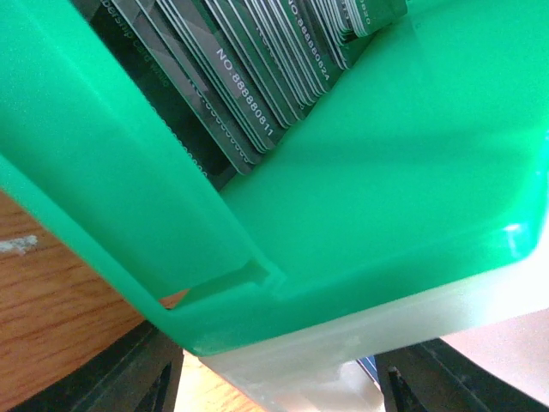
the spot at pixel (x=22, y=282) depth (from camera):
7.3cm
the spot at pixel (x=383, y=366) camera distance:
8.9cm
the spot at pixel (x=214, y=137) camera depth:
8.7cm
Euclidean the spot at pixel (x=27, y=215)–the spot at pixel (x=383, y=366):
9.5cm
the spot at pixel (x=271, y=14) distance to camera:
9.1cm
